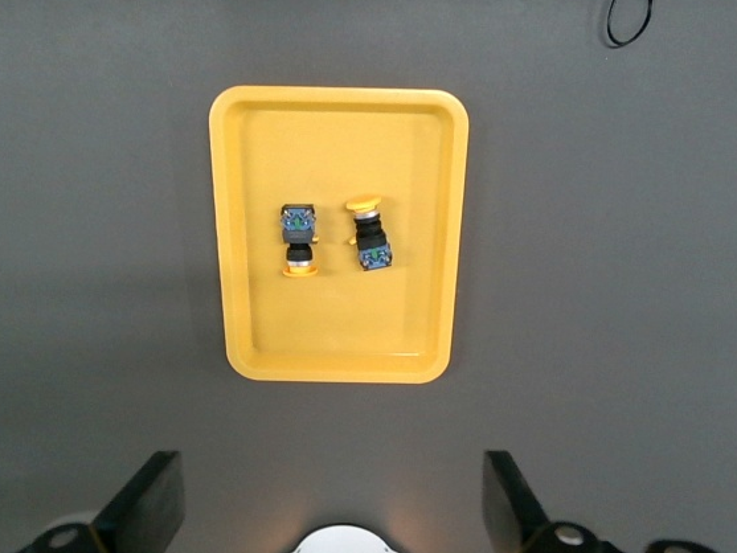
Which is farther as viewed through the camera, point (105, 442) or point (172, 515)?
point (105, 442)

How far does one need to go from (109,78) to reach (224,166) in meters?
0.155

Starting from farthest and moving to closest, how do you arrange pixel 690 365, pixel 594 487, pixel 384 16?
pixel 594 487 > pixel 690 365 > pixel 384 16

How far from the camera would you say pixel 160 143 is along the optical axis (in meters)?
0.557

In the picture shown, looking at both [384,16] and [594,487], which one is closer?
[384,16]

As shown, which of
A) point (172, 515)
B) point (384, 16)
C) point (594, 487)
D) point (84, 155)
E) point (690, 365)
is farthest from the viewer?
point (594, 487)

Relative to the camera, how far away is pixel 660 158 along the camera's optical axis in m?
0.565

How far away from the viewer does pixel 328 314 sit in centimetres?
62.0

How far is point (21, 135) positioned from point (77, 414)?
356mm

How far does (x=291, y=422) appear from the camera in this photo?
668 millimetres

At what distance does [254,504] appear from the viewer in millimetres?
710

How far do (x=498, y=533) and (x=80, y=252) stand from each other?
603 millimetres

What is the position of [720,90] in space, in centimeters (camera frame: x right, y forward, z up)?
(36.8, 54.4, 19.4)

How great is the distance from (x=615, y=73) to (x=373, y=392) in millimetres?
453

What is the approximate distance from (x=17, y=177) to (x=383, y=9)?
0.442 meters

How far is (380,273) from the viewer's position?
0.604 metres

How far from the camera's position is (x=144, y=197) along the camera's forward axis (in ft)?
1.887

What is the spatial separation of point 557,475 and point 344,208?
1.529 feet

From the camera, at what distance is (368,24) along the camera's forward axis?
52.2 cm

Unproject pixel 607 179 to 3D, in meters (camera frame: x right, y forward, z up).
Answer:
(0.264, 0.572, 0.107)

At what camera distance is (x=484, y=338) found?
631mm

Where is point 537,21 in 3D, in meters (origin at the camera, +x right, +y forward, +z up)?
(0.170, 0.523, 0.257)

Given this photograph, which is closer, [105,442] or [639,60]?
[639,60]
